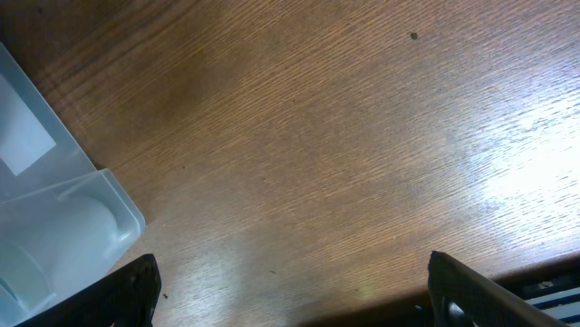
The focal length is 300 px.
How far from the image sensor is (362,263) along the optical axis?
10.53 inches

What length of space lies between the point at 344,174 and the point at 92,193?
0.232 meters

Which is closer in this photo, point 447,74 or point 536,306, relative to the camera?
point 447,74

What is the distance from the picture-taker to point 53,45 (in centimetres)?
25.0

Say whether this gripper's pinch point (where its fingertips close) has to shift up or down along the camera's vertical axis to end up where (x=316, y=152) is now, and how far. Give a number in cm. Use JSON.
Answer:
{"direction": "up", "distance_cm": 4.3}

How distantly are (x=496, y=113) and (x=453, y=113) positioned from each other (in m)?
0.029

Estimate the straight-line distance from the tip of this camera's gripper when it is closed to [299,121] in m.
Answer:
0.157

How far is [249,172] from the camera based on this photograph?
10.12 inches

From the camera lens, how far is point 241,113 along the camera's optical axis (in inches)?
9.51

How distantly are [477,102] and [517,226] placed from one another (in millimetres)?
108

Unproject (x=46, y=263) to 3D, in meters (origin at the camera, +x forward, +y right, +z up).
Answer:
(0.200, -0.166, -0.070)

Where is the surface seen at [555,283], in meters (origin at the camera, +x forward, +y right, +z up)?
(0.237, 0.217, -0.098)

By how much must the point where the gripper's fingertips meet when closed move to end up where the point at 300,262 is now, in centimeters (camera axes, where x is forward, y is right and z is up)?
(18.3, 1.3, -6.0)

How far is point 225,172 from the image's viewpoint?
0.856 feet

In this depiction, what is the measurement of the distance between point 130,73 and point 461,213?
11.75 inches

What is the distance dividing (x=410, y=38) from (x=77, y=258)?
0.969 feet

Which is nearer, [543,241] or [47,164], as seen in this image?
[543,241]

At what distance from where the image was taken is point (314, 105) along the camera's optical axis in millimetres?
230

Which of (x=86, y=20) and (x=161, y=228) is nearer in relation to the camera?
(x=86, y=20)

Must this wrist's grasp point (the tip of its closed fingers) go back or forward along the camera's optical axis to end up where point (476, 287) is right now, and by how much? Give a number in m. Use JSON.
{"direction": "back", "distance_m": 0.026}

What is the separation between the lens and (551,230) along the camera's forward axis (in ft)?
0.752

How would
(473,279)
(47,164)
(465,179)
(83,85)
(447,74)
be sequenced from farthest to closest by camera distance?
(47,164) > (83,85) > (465,179) > (447,74) > (473,279)

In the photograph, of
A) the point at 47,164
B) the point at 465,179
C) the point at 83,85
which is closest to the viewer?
the point at 465,179

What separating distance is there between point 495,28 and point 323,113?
12.6 centimetres

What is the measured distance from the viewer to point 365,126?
0.228 metres

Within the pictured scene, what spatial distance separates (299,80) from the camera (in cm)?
22.5

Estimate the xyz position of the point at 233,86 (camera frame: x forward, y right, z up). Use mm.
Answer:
(236, -43, 60)
